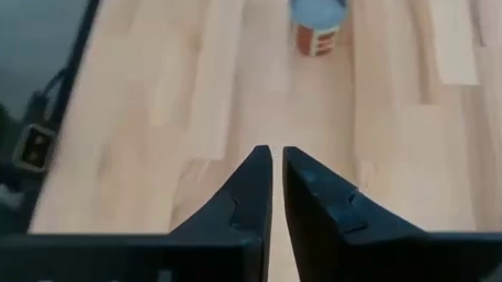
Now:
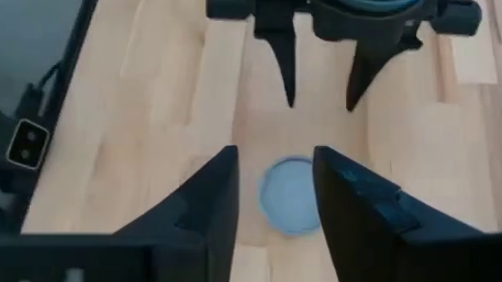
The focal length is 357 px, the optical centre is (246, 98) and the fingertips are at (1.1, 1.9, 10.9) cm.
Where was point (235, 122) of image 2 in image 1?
[230, 125]
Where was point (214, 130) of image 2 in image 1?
[210, 132]
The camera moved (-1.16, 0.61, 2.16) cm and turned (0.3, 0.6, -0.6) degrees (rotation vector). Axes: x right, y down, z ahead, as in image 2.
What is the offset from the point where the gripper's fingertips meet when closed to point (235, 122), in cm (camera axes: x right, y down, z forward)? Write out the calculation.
Match in image 1: (230, 125)
Lens distortion: small
With the camera's turn undone = (230, 125) rotated by (-0.3, -0.6, 0.6) degrees = (226, 127)
Disparity in x = 226 - 235 = -9 px, too small to triangulate
Depth by eye: about 37.6 cm
Right of the camera = (x - centre x) * depth / focal length = (235 - 246) * 37.6 / 357 = -1.2 cm
Down from the camera = (y - centre y) * depth / focal length = (122 - 98) * 37.6 / 357 = 2.5 cm
From the fingertips = (right, down, depth) - fingertips = (-1.2, 2.5, 37.6) - (1.1, 1.9, 10.9) = (-2.3, 0.6, 26.7) cm
Between the fingers? no
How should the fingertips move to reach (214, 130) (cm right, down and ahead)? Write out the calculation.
Match in image 1: (210, 132)
Lens distortion: small
With the camera's turn undone = (210, 132) rotated by (-0.3, -0.6, 0.6) degrees = (206, 134)
Disparity in x = 206 - 214 = -8 px, too small to triangulate
Depth by eye: about 37.4 cm
Right of the camera = (x - centre x) * depth / focal length = (214 - 246) * 37.4 / 357 = -3.4 cm
Down from the camera = (y - centre y) * depth / focal length = (130 - 98) * 37.4 / 357 = 3.4 cm
From the fingertips = (right, down, depth) - fingertips = (-3.4, 3.4, 37.4) - (1.1, 1.9, 10.9) = (-4.5, 1.5, 26.5) cm
Between the fingers? no
